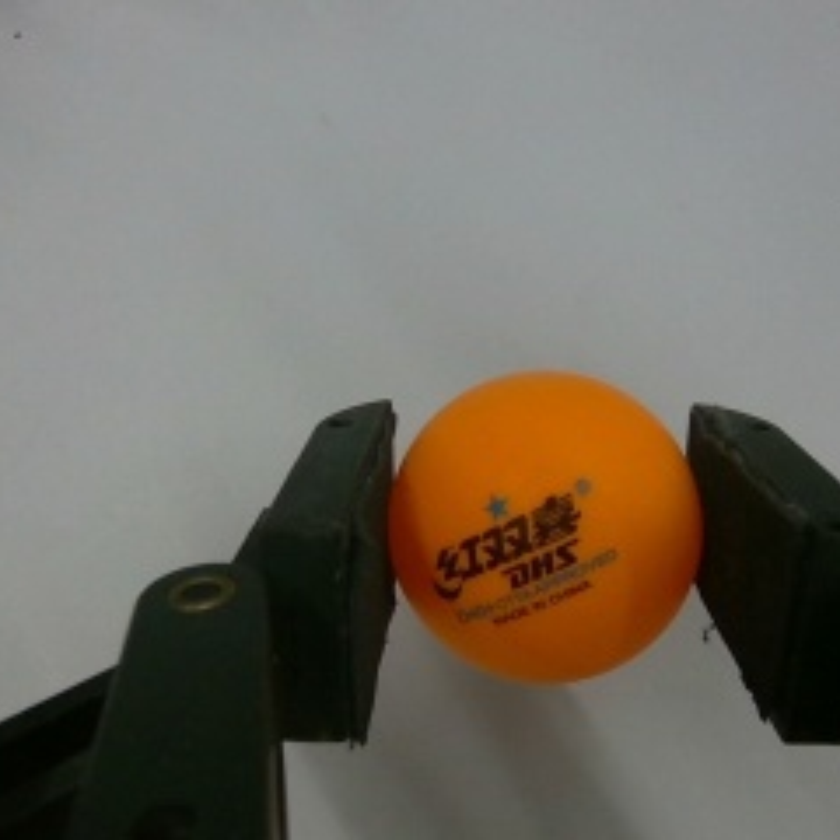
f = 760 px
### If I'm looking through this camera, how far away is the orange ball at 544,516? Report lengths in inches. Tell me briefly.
Somewhere near 2.8 in.

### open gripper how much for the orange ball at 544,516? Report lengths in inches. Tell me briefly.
1.2 in

